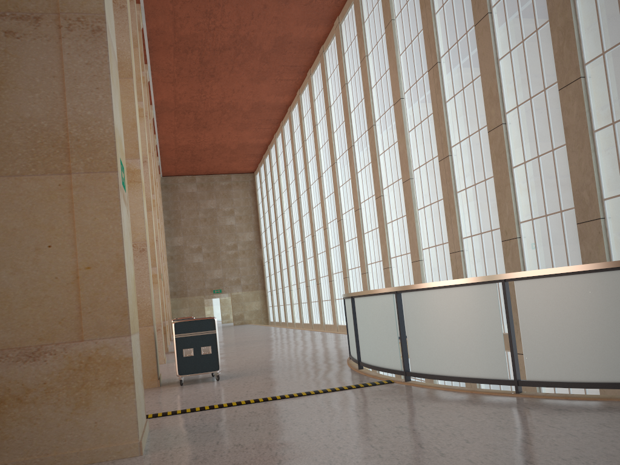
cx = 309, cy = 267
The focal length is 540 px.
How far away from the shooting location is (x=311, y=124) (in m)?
37.3

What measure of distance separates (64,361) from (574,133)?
41.7ft

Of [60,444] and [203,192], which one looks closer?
[60,444]

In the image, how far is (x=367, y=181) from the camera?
28.0 meters

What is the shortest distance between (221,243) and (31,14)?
5449 centimetres

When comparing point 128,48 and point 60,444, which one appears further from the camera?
point 128,48

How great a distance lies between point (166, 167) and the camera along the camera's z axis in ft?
185

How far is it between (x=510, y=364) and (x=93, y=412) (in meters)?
14.0

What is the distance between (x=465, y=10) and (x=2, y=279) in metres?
17.0

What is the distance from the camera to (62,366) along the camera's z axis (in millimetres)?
6408

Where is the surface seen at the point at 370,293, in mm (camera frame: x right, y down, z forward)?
(1228, 531, 10816)

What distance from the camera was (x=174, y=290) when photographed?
2327 inches

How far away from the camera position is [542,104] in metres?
14.7

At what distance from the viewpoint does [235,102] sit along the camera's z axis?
4068 centimetres

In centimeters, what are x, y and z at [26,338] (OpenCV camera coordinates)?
(-337, 85, 637)

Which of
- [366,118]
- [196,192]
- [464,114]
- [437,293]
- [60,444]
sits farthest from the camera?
[196,192]

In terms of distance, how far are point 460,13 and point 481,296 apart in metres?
13.8

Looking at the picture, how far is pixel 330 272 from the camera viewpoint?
35.4m

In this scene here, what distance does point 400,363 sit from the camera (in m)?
9.99

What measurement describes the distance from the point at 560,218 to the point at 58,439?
13.0 m

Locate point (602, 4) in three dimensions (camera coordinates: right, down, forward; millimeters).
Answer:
(6812, -6122, 12467)

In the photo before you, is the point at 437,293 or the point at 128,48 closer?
the point at 437,293

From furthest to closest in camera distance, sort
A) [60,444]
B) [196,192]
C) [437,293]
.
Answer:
1. [196,192]
2. [437,293]
3. [60,444]
